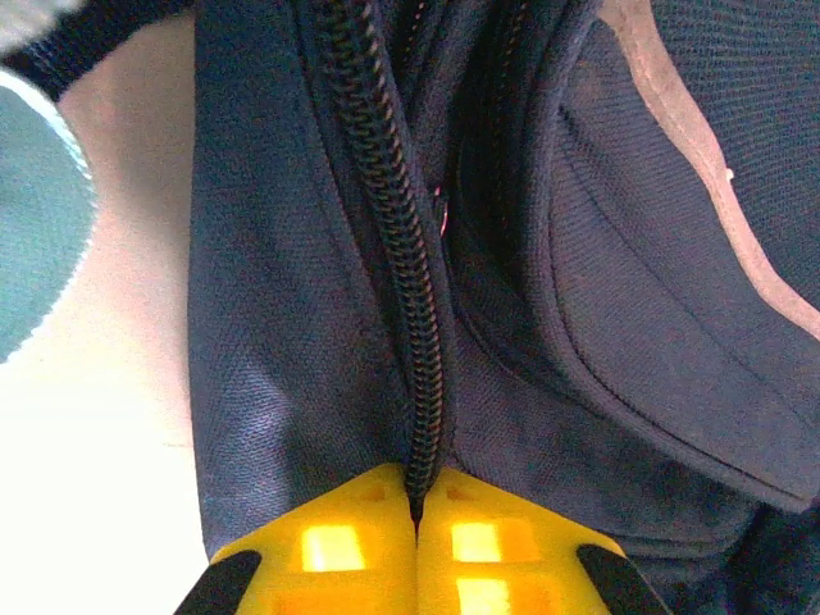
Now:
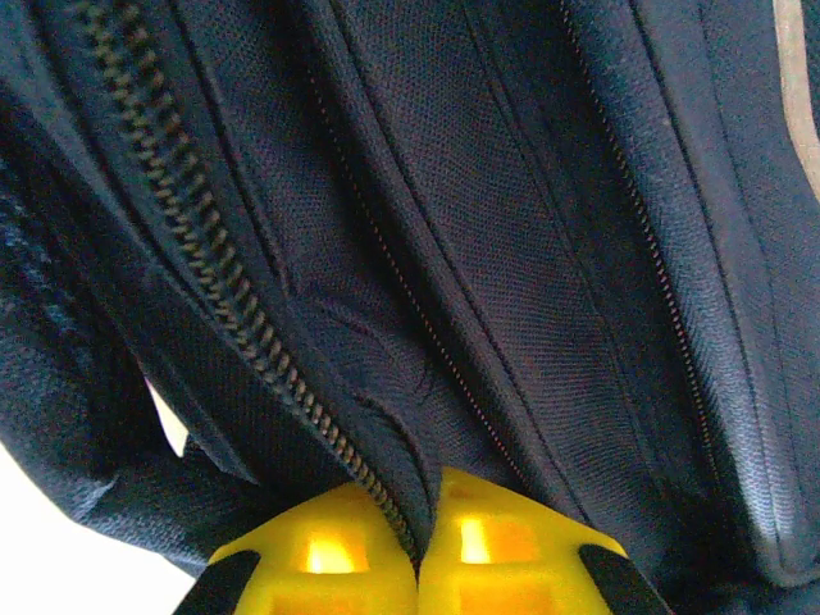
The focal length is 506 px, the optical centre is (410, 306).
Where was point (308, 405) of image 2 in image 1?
moved
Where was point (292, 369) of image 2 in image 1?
moved
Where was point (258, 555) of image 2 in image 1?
on the gripper
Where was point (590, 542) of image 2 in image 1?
on the gripper
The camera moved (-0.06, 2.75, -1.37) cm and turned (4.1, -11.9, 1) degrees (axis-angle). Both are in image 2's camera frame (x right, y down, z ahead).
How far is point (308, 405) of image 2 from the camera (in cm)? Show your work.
Match in image 1: it moved, so can't triangulate
Estimated depth ≈ 6.4 cm
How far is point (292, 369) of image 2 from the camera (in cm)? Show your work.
Match in image 1: it moved, so can't triangulate
Estimated depth ≈ 6.3 cm
